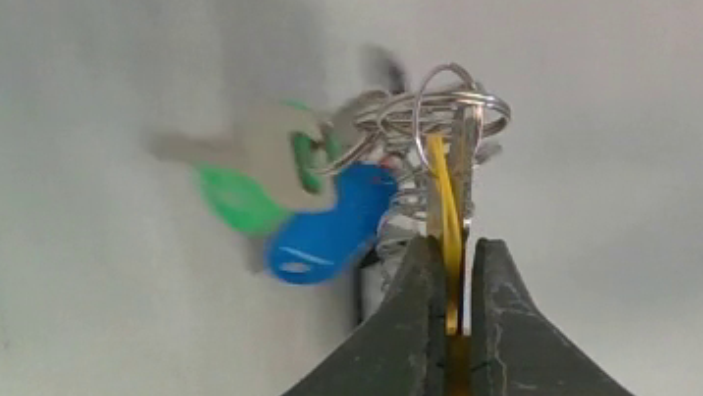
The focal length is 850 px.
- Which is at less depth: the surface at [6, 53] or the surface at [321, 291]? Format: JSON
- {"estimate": "surface at [6, 53]"}
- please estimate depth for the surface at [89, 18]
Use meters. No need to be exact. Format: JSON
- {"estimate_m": 0.24}
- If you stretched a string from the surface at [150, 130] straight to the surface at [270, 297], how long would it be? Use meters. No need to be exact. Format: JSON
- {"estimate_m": 0.06}
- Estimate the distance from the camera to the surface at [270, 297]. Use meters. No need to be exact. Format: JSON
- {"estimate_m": 0.25}
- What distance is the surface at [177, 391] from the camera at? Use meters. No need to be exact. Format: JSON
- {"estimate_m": 0.23}
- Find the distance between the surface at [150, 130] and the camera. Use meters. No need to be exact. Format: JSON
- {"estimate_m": 0.24}
